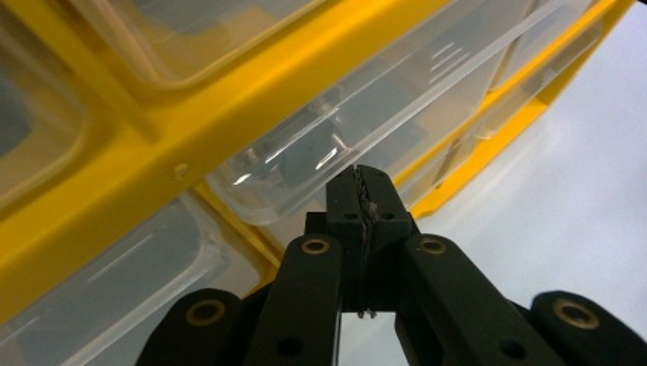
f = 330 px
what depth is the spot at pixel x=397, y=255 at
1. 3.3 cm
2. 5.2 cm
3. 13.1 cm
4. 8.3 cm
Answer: 4. 8.3 cm
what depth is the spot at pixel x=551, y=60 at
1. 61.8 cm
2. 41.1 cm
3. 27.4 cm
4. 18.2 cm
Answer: 4. 18.2 cm
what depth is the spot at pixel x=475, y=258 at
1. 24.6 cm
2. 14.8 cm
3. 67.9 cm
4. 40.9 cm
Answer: 1. 24.6 cm
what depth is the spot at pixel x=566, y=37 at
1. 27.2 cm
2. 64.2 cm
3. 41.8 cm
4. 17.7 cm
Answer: 4. 17.7 cm
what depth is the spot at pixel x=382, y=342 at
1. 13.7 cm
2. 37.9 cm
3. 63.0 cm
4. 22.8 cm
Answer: 4. 22.8 cm
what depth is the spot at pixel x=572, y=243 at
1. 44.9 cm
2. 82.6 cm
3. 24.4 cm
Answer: 3. 24.4 cm
